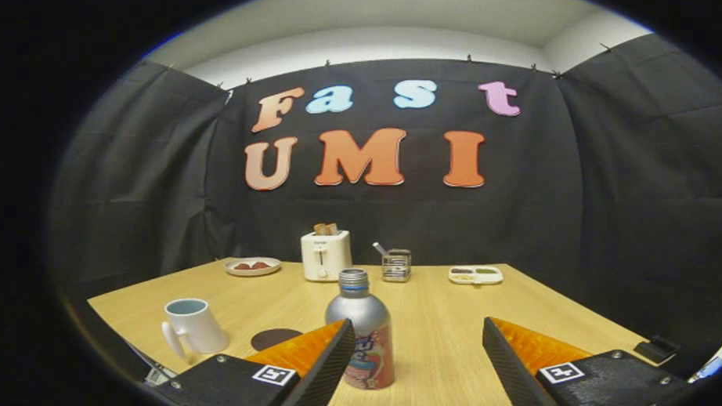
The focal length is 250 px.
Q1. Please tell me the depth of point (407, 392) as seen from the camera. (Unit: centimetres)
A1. roughly 20.3 cm

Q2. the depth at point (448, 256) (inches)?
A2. roughly 34.9 in

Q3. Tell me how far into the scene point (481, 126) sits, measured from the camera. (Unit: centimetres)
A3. roughly 88.4 cm

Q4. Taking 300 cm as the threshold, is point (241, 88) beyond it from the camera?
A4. nope

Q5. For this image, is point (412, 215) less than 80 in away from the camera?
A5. yep

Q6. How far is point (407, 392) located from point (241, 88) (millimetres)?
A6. roughly 1694 mm

